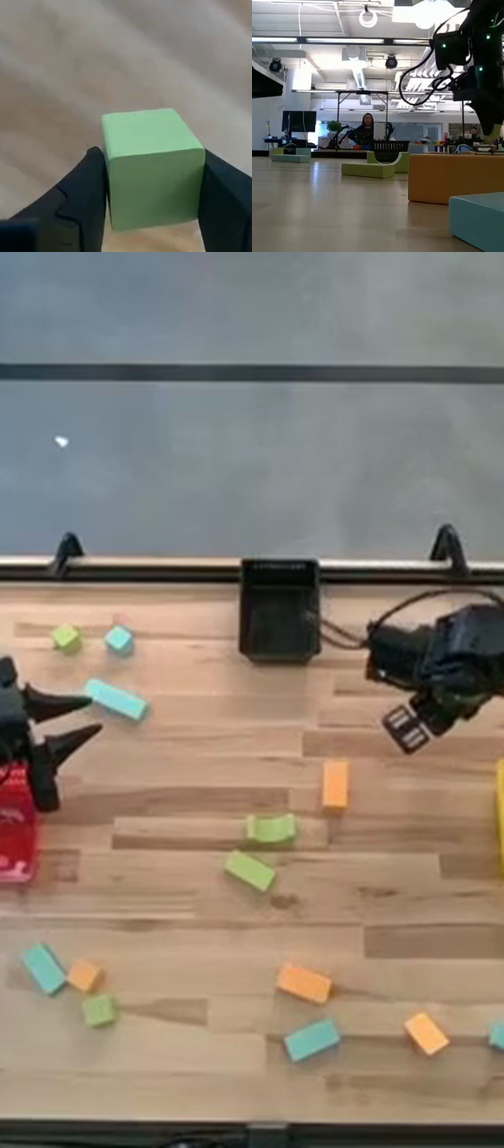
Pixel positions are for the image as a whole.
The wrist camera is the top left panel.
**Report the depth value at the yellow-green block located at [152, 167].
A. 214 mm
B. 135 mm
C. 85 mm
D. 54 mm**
C. 85 mm

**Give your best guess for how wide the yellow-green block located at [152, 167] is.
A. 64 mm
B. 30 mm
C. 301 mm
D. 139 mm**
B. 30 mm

